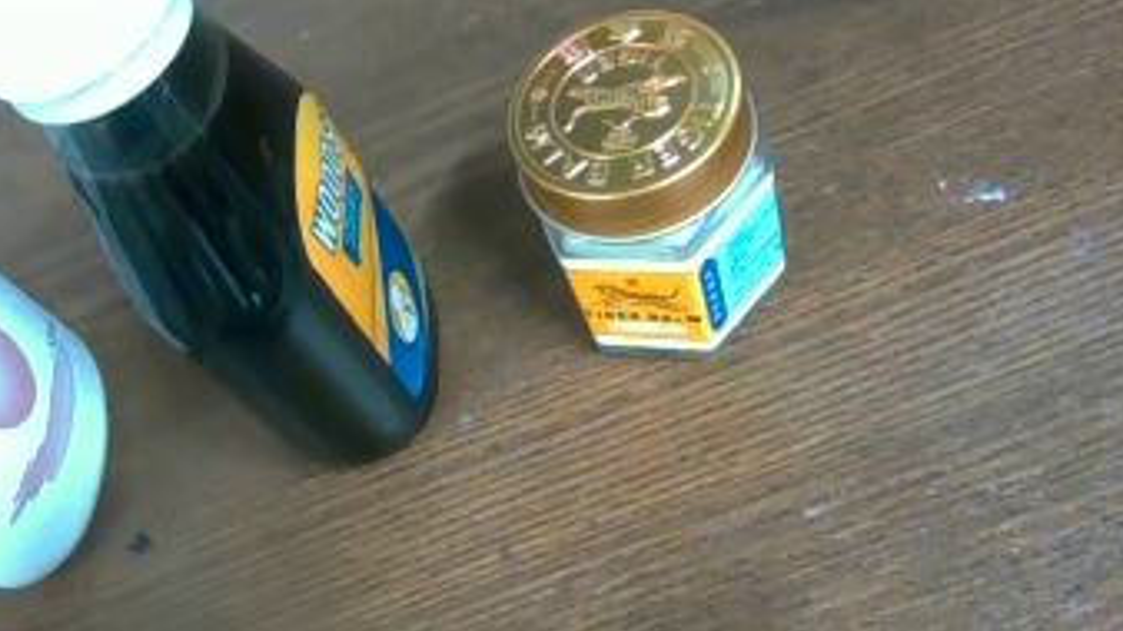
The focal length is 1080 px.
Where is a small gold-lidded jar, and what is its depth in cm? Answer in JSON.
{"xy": [636, 141], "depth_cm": 16.7}
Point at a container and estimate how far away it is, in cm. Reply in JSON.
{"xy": [260, 254], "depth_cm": 16.3}
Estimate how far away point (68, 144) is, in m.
0.14
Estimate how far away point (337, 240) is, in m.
0.18
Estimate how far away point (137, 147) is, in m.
0.14
